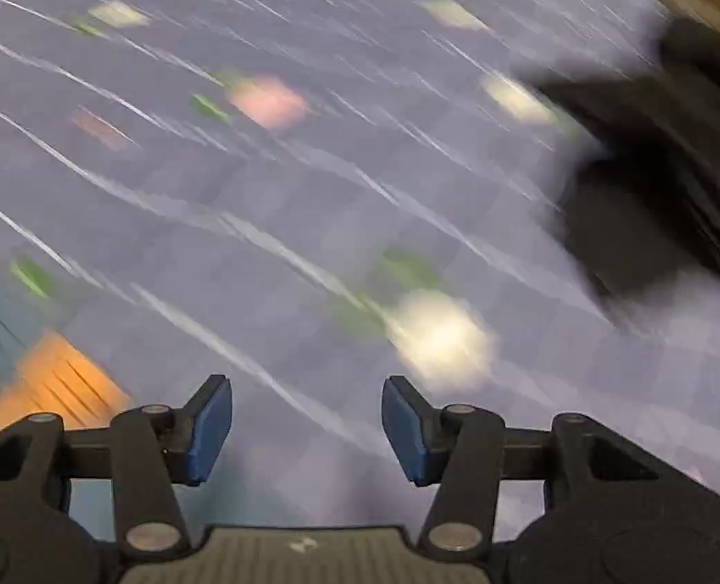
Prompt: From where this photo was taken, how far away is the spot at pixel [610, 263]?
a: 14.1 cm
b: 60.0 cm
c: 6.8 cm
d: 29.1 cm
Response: d

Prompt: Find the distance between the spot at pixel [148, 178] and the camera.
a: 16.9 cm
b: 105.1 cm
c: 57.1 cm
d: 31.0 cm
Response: d

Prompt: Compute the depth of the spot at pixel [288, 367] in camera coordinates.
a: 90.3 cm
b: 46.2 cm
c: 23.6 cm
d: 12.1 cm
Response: c

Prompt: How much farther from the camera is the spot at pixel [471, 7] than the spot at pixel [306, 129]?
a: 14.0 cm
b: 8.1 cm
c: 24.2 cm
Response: a

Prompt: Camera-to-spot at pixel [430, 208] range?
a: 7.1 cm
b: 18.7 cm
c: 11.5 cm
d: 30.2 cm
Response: d

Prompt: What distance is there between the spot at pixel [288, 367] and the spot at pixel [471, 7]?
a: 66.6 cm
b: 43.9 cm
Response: b

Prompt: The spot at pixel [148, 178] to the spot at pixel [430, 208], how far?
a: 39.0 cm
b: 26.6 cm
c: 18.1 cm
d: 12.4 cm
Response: c

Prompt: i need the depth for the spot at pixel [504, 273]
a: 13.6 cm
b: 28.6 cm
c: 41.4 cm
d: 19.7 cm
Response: b

